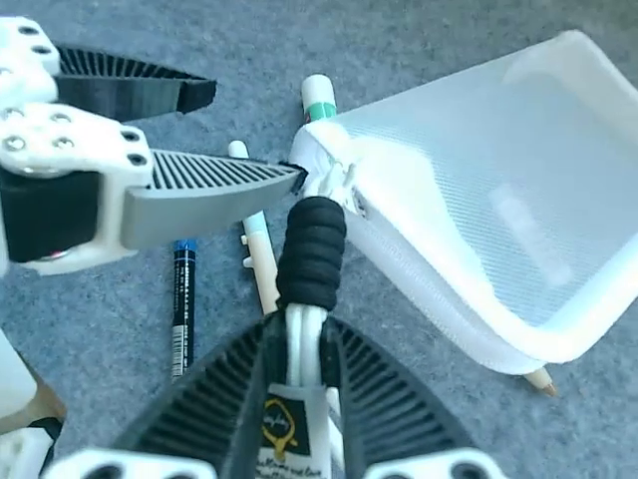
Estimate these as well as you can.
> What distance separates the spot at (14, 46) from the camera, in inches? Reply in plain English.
The distance from the camera to the spot at (14, 46) is 5.1 inches.
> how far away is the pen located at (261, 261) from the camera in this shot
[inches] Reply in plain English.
Seen from the camera, the pen located at (261, 261) lies at a depth of 9.4 inches.
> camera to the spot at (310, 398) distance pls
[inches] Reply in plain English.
Measured from the camera, the spot at (310, 398) is 4.8 inches away.
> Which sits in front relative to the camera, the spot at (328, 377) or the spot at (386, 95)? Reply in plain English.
The nearer to the camera, of the spot at (328, 377) and the spot at (386, 95), is the spot at (328, 377).
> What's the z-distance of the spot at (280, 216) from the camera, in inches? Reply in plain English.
Along the camera's viewing axis, the spot at (280, 216) is 10.2 inches out.
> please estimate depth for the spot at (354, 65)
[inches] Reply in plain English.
Relative to the camera, the spot at (354, 65) sits at a depth of 12.0 inches.
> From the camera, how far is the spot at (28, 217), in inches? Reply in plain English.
From the viewpoint of this photo, the spot at (28, 217) is 4.0 inches away.
